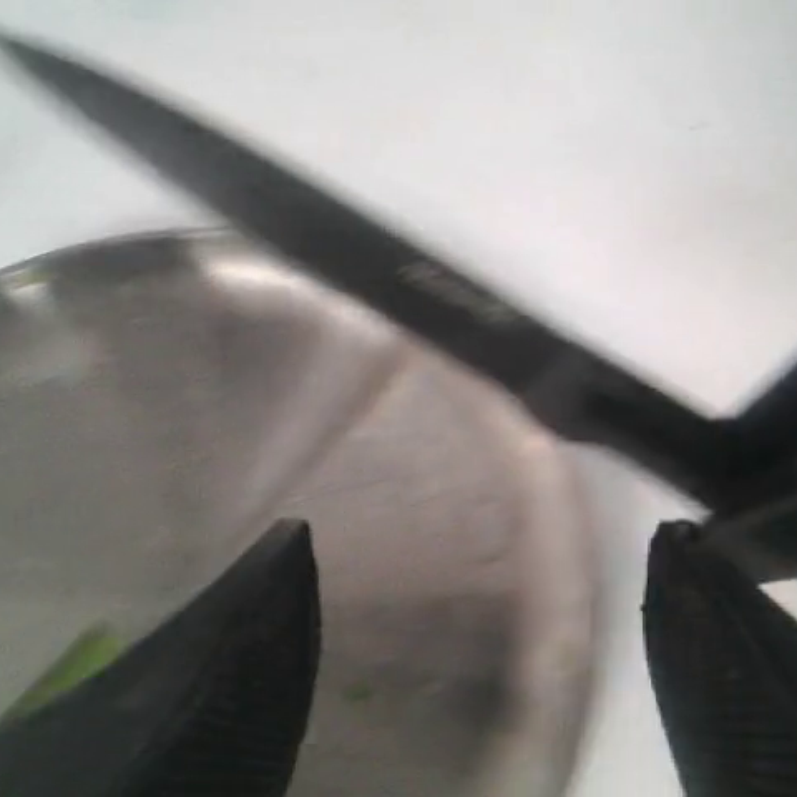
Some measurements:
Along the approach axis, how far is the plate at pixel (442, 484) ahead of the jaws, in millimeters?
Approximately 152 millimeters
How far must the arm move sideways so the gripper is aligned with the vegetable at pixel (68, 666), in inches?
5 inches to the left
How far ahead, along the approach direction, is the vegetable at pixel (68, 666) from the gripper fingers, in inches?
Approximately 3 inches
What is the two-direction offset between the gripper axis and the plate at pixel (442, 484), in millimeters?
13 millimeters to the left; 69 millimeters down
